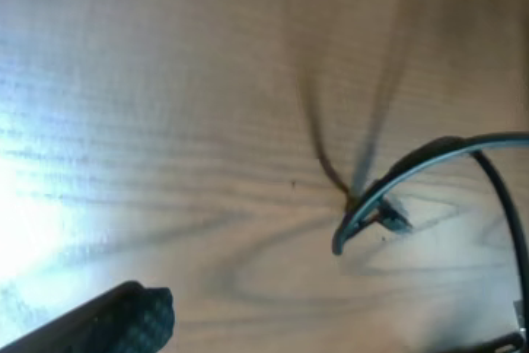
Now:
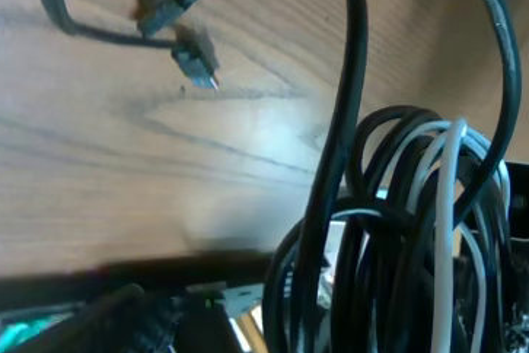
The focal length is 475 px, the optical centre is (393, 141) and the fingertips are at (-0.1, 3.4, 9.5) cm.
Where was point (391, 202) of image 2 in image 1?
out of view
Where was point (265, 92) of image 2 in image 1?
[439, 218]
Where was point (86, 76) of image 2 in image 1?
[326, 255]
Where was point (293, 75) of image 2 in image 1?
[456, 198]
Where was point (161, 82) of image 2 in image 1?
[370, 240]
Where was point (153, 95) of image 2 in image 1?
[366, 251]
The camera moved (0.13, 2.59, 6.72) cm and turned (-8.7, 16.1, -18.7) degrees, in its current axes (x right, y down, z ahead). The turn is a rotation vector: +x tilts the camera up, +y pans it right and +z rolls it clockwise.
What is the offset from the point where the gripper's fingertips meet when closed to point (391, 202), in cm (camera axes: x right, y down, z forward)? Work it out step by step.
In image 1: out of view, so can't triangulate
Depth by eye: about 12.5 cm
Right of the camera = (x - centre x) * depth / focal length = (391 - 393) * 12.5 / 475 = -0.1 cm
Down from the camera = (y - centre y) * depth / focal length = (202 - 141) * 12.5 / 475 = 1.6 cm
From the fingertips = (right, down, depth) - fingertips = (-0.1, 1.6, 12.5) - (-0.1, 3.4, 9.5) = (0.0, -1.8, 3.0) cm
Between the fingers? no
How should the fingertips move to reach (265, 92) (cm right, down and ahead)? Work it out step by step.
In image 1: (439, 218)
Lens distortion: small
Corrected for the turn = (439, 218) rotated by (8.7, -16.1, 18.7) degrees = (291, 136)
Disparity in y = 136 - 92 = 44 px
Pixels from centre = 136 - 141 = -5 px
Depth = (focal length * move down - pixels from centre * move ahead) / disparity = (475 * 2.59 - (-5) * 6.72) / 44 = (1230.25 - (-33.6)) / 44 = 1263.85 / 44 = 28.7 cm
Right of the camera = (x - centre x) * depth / focal length = (265 - 393) * 28.7 / 475 = -7.7 cm
Down from the camera = (y - centre y) * depth / focal length = (92 - 141) * 28.7 / 475 = -3.0 cm
From the fingertips = (right, down, depth) - fingertips = (-7.7, -3.0, 28.7) - (-0.1, 3.4, 9.5) = (-7.6, -6.4, 19.2) cm
Between the fingers? no
